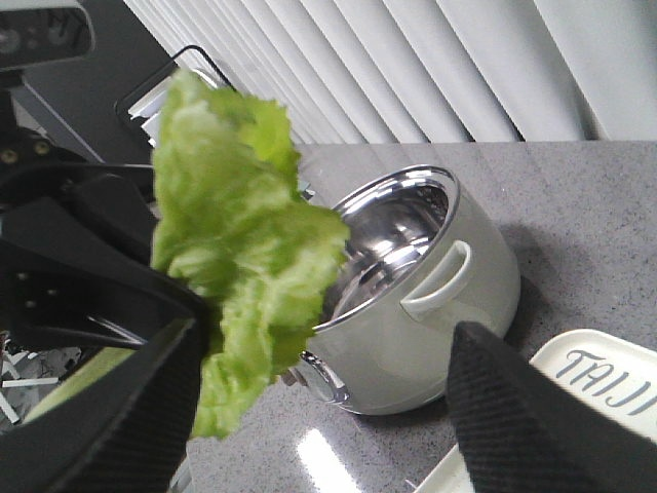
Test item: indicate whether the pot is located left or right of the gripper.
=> right
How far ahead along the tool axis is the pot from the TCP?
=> 10.7 inches
